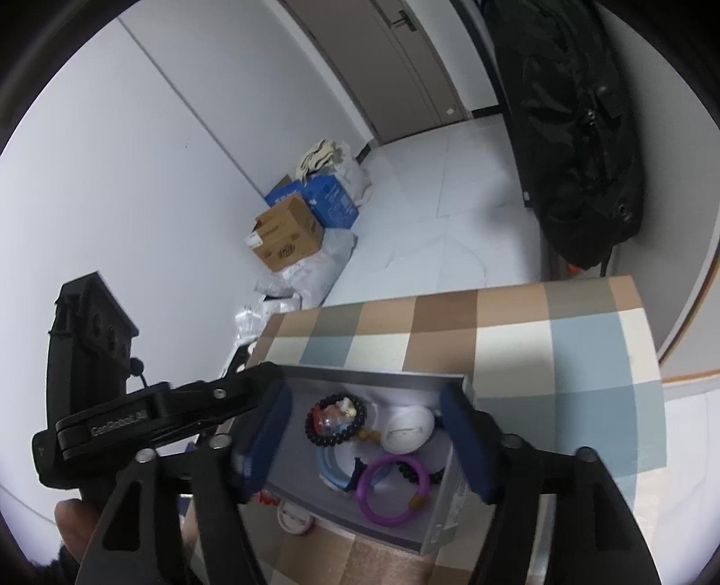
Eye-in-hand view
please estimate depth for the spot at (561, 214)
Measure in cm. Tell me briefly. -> About 29.4 cm from the camera.
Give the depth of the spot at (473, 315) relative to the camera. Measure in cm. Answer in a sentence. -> Its depth is about 23.1 cm.
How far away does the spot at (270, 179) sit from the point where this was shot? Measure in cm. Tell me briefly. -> Somewhere near 126.1 cm.
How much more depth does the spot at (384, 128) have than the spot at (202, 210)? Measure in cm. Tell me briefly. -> By about 108.0 cm.
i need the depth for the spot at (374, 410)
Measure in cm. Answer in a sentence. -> It's 21.5 cm away.
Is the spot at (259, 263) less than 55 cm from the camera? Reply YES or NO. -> NO
